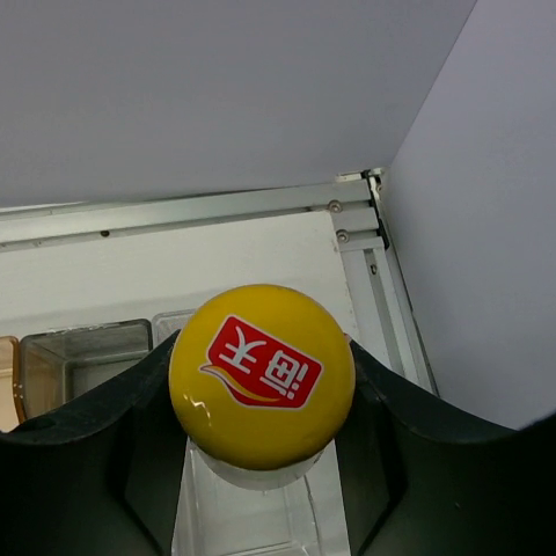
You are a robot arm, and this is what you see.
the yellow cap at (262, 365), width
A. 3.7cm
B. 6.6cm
A
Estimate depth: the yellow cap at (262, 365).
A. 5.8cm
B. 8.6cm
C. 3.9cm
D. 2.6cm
B
